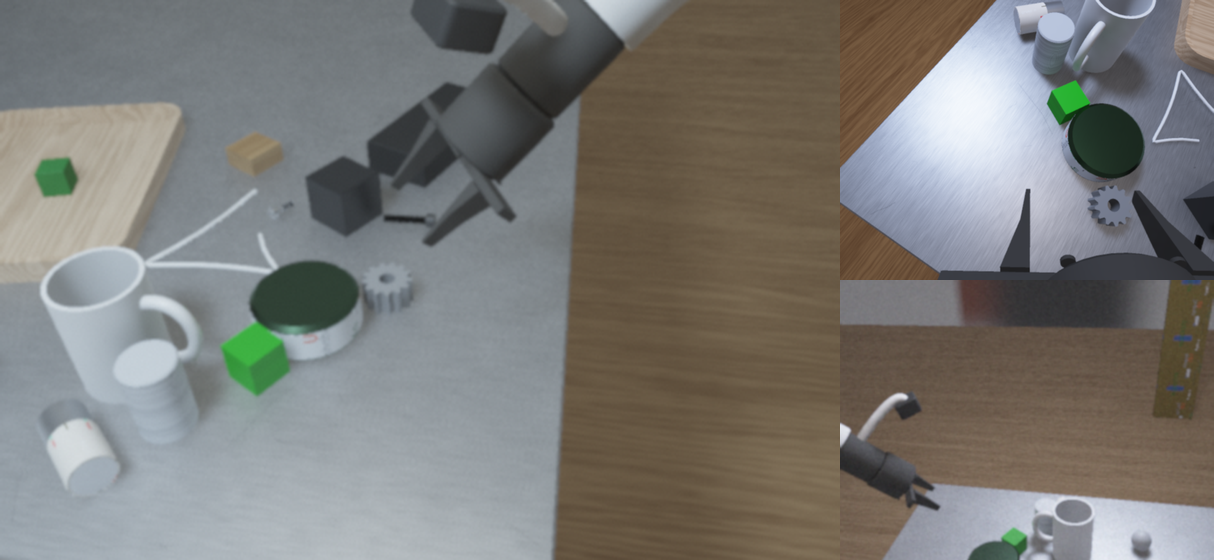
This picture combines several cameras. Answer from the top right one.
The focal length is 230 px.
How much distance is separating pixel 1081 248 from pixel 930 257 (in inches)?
5.98

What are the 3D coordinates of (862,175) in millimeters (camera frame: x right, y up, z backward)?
(-172, -37, -245)

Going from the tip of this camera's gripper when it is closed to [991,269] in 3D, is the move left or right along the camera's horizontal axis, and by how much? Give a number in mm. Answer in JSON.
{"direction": "left", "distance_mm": 65}

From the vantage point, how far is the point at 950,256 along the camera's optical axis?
0.753 feet

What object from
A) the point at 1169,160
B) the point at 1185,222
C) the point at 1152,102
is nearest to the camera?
the point at 1185,222

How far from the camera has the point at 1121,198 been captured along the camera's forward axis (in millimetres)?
241

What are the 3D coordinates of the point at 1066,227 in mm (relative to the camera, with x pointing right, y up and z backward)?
(42, -93, -248)

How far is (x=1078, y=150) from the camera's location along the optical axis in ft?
0.78

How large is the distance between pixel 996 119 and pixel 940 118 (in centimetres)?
6.6

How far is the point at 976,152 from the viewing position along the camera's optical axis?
0.26 meters

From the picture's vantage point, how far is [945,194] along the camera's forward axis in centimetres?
24.7

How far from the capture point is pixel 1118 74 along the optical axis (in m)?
0.32

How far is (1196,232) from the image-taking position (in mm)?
259

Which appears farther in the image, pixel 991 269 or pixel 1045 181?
pixel 1045 181

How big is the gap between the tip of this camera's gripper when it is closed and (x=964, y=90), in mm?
210

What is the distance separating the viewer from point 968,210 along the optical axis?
0.24 m

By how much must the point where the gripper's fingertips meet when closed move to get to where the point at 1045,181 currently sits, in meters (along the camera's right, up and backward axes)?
(-0.010, -0.015, -0.130)

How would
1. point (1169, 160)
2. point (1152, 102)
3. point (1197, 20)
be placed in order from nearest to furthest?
point (1169, 160)
point (1152, 102)
point (1197, 20)

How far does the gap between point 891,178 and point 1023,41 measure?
0.768 ft

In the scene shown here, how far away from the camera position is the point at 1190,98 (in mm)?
313

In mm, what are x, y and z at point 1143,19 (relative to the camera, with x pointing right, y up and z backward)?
(118, 122, -236)

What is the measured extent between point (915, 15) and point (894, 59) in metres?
0.27

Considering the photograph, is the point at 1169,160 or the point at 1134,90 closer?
the point at 1169,160

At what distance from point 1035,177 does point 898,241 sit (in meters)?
0.15

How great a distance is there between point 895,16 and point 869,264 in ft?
3.65

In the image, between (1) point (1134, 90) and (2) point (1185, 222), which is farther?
(1) point (1134, 90)

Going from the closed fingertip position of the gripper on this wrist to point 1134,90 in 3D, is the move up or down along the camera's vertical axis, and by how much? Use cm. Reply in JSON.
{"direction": "up", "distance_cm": 9.7}
